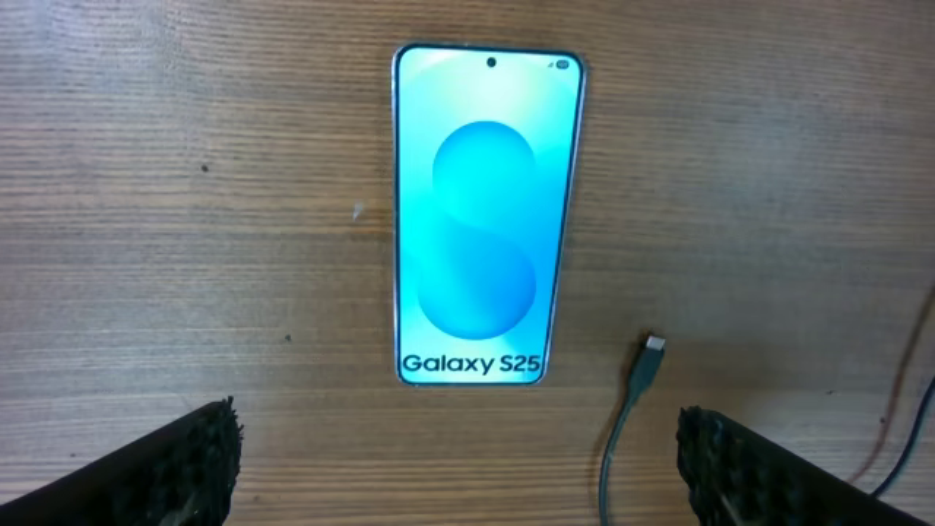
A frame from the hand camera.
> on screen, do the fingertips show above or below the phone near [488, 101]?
The fingertips appear below the phone near [488, 101] in the shot.
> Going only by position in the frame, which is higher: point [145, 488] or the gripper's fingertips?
The gripper's fingertips are higher in the frame.
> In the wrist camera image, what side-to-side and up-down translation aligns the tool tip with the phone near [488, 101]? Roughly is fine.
In the plane at right angles to the fingers, the tool must move to align with the phone by 1 cm right and 5 cm up.
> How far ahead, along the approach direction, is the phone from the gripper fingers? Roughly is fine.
The phone lies ahead of the gripper tips, along the gripper axis, by 12 cm.
